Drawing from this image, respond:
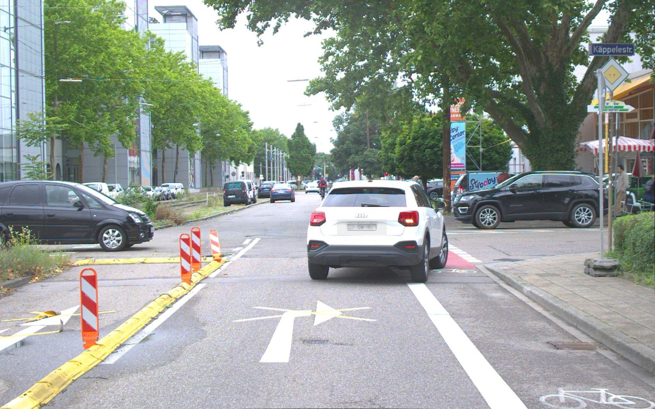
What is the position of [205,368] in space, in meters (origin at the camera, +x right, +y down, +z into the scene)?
(-1.01, 1.41, 9.83)

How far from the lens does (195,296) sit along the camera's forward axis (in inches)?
632

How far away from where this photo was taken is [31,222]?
25687 millimetres

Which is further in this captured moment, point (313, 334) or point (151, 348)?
point (313, 334)

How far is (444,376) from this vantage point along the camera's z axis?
30.9 feet

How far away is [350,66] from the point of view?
41.8 m

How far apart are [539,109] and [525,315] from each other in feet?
88.3

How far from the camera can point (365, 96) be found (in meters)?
43.3

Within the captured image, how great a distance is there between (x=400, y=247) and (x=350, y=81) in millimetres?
29256

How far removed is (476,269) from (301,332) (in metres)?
8.54

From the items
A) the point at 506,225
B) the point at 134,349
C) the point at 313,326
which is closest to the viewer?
the point at 134,349

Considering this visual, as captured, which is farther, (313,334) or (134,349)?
(313,334)

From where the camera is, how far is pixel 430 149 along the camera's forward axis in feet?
209

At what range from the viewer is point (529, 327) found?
12.8m

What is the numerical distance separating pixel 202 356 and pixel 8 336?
9.47ft

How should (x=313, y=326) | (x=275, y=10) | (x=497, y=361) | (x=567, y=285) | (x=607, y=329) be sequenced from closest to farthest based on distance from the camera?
1. (x=497, y=361)
2. (x=607, y=329)
3. (x=313, y=326)
4. (x=567, y=285)
5. (x=275, y=10)

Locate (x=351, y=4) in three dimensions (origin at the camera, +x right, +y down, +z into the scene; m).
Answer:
(0.80, -5.87, 35.24)

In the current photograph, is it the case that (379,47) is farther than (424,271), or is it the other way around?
(379,47)

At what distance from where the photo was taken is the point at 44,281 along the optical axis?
18.7 meters

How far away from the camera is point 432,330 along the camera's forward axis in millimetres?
12394

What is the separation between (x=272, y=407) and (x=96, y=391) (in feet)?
4.95

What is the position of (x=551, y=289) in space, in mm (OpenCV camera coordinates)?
(3066, 1199, 15846)

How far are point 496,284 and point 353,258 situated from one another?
236cm
